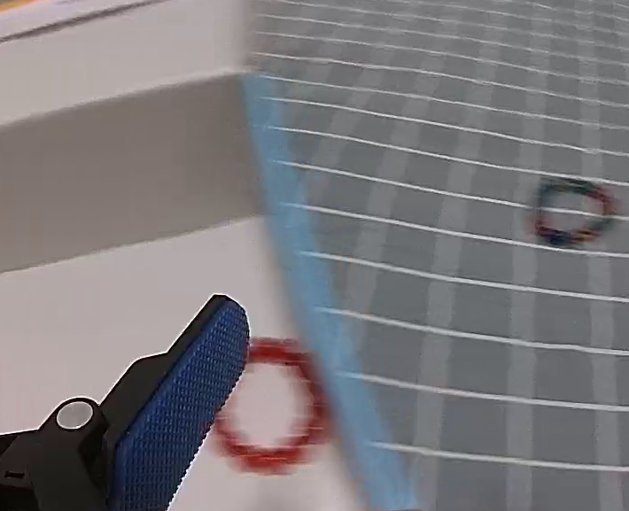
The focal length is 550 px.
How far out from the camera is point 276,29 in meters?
0.536

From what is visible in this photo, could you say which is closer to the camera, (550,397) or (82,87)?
(550,397)

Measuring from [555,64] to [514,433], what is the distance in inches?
14.67

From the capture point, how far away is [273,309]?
13.05 inches

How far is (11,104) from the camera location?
18.27 inches

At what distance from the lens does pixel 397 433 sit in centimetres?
28.4

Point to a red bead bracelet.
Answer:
(271, 406)

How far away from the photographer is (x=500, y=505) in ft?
0.821

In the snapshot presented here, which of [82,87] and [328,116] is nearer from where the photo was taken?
[328,116]

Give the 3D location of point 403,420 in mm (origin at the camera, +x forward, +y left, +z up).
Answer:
(288, -44, -91)

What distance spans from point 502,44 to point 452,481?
0.423m

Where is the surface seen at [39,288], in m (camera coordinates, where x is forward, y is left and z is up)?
(0.350, 0.196, -0.031)

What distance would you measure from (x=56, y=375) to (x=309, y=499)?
172mm

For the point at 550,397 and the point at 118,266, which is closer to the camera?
the point at 550,397

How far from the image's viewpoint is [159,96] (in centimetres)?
27.8

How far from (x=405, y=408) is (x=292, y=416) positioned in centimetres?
6.1

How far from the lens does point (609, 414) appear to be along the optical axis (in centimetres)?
26.6

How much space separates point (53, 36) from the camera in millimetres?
455

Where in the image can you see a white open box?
[54, 396]
